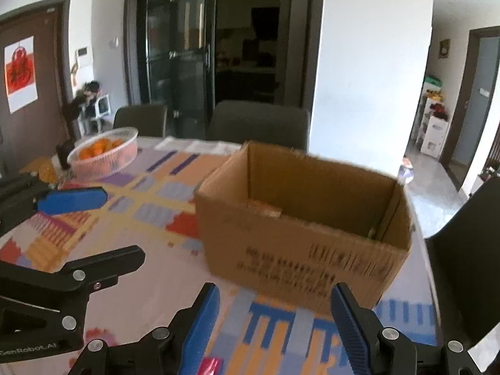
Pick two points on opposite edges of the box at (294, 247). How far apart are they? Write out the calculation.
Actual span ~ 19.6 cm
Edge pixels: (280, 300), (319, 159)
Apparent span = sqrt((319 - 280)**2 + (300 - 159)**2) = 146 px
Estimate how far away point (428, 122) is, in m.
2.566
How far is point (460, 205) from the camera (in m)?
1.907
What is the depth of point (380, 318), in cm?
28.9
